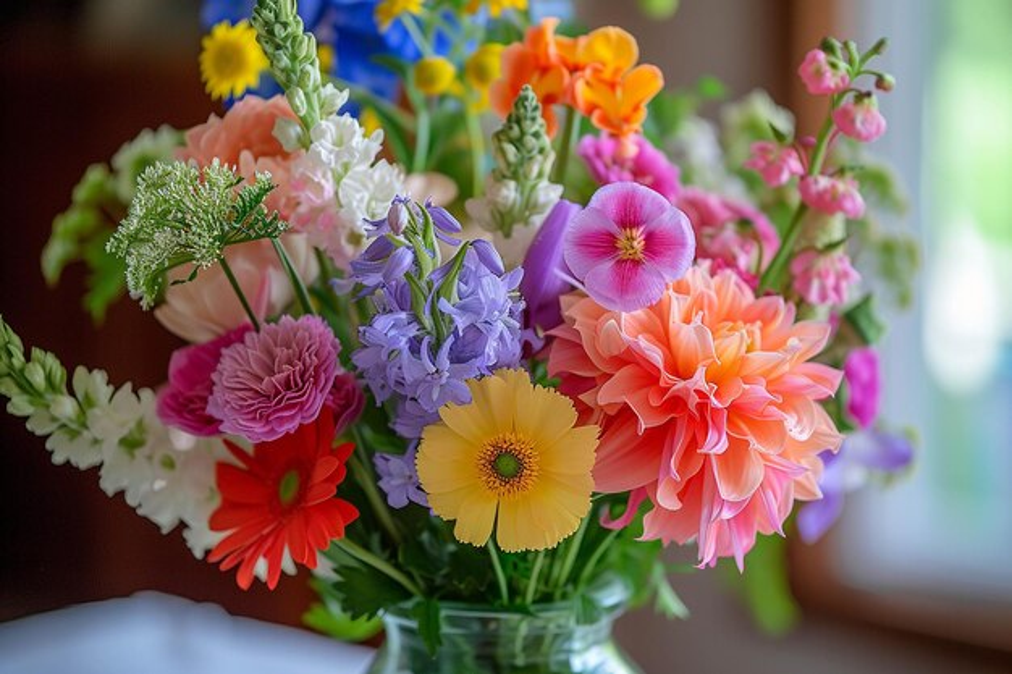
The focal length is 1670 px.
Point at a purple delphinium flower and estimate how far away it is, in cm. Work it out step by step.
Location: (432, 315)
Opposite edges: (421, 433), (432, 206)
Size in the image = √((432 - 421)² + (433 - 206)²) = 227 px
Real size ≈ 8.9 cm
Depth = focal length · real size / size in the image = 1670 · 8.9 / 227 = 65.5 cm
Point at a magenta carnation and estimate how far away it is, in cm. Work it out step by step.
Location: (275, 379)
Opposite edges: (222, 425), (330, 332)
Size in the image = √((330 - 222)² + (425 - 332)²) = 143 px
Real size ≈ 5.8 cm
Depth = focal length · real size / size in the image = 1670 · 5.8 / 143 = 67.7 cm
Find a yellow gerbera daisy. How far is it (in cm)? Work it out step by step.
Location: (510, 464)
Opposite edges: (442, 408), (579, 522)
Size in the image = √((579 - 442)² + (522 - 408)²) = 178 px
Real size ≈ 7.1 cm
Depth = focal length · real size / size in the image = 1670 · 7.1 / 178 = 66.6 cm
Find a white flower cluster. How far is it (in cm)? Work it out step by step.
Location: (134, 454)
Opposite edges: (57, 396), (220, 534)
Size in the image = √((220 - 57)² + (534 - 396)²) = 214 px
Real size ≈ 9.7 cm
Depth = focal length · real size / size in the image = 1670 · 9.7 / 214 = 75.7 cm
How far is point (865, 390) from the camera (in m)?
0.826
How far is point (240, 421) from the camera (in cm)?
66.6
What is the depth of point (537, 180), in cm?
72.3
